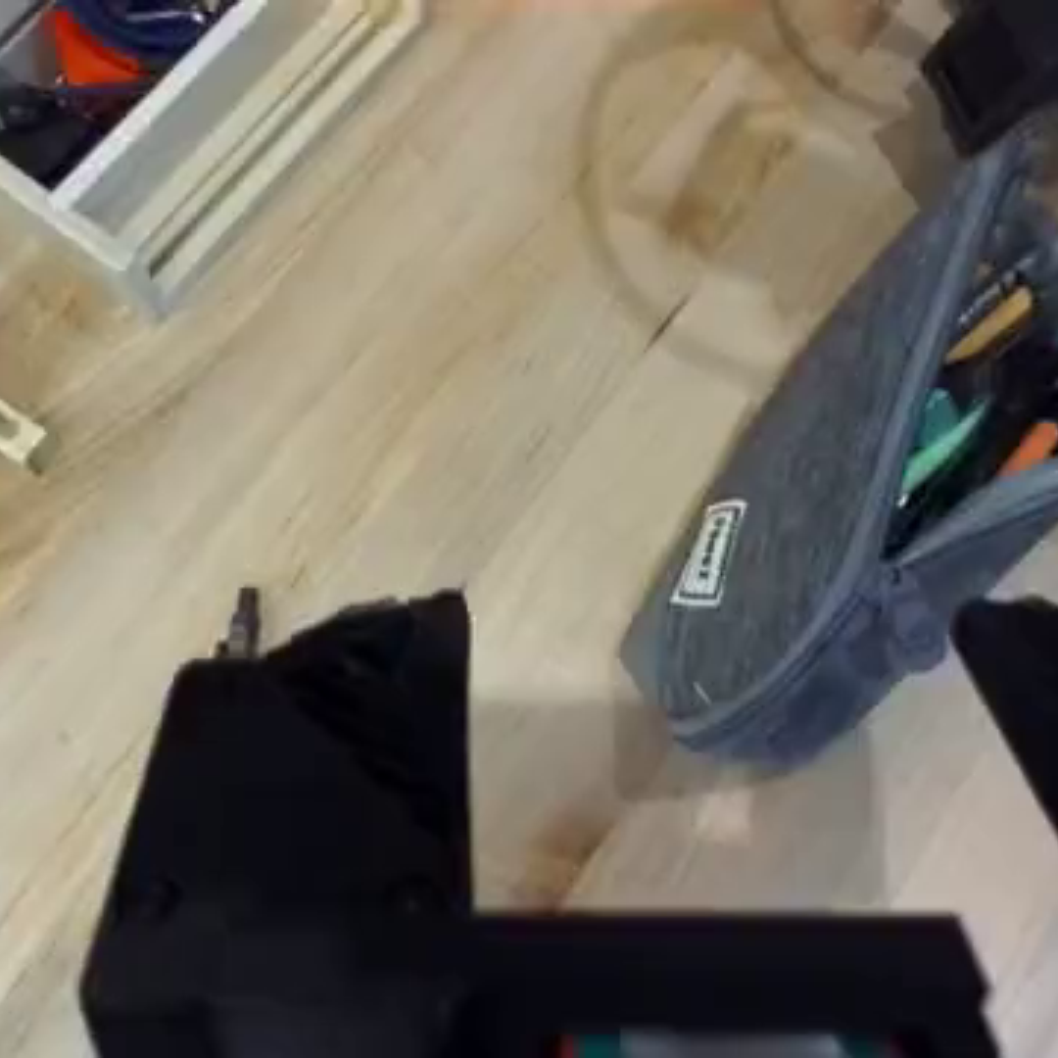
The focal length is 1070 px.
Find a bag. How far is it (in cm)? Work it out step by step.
Position in the image: (789, 618)
Opposite edges: (800, 358), (1008, 566)
Span in pixels = √((1008 − 800)² + (566 − 358)²) = 294 px
True span ≈ 9.1 cm
Distance = focal length × true span ÷ span in pixels = 1070 × 9.1 ÷ 294 = 33.1 cm
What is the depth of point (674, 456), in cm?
40.9
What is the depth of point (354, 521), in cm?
40.6
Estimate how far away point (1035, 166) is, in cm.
43.8
